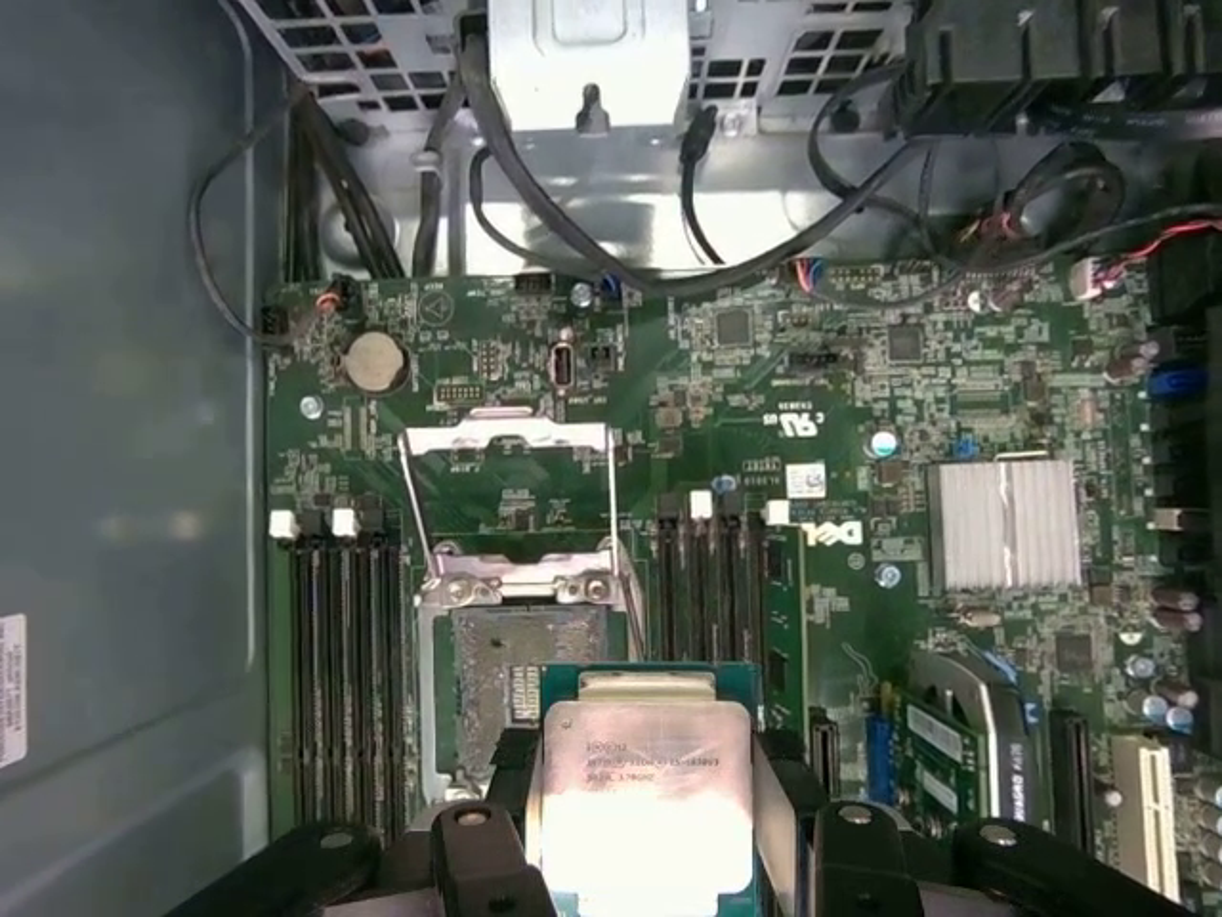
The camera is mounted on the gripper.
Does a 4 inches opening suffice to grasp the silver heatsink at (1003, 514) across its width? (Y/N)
Y
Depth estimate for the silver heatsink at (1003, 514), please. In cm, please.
24.3 centimetres
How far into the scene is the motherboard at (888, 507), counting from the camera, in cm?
25.3 centimetres
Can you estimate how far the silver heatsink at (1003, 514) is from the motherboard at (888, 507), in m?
0.035 metres
